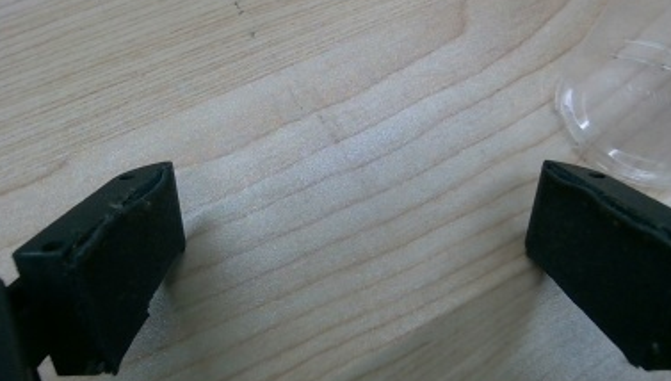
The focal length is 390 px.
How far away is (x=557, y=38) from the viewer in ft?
0.417

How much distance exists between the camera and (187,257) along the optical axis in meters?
0.096

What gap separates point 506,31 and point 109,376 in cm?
14.9

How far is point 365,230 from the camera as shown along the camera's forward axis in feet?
0.328

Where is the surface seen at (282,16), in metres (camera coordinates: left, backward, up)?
(0.018, -0.127, 0.058)

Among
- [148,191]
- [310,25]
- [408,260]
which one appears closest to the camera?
[148,191]

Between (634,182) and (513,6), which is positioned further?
(513,6)

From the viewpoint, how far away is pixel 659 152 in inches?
4.37

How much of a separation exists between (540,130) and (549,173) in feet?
0.118

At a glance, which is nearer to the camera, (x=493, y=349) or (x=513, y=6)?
(x=493, y=349)

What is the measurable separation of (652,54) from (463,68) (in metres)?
0.062

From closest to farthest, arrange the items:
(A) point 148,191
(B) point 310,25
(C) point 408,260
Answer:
1. (A) point 148,191
2. (C) point 408,260
3. (B) point 310,25

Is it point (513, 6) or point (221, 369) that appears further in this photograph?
point (513, 6)

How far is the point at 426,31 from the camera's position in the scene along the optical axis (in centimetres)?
12.7

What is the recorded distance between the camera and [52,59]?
4.63 inches

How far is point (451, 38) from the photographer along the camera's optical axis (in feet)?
0.413

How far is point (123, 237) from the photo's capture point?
0.218 feet

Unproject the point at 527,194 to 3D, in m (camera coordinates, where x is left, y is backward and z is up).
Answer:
(-0.052, -0.105, -0.001)

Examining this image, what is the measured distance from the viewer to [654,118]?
116 mm

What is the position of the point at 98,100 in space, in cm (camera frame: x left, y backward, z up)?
(7.0, -11.2, 2.7)

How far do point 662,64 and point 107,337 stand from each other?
0.167 m

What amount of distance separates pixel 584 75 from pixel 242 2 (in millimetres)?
113

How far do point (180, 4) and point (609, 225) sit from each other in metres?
0.136
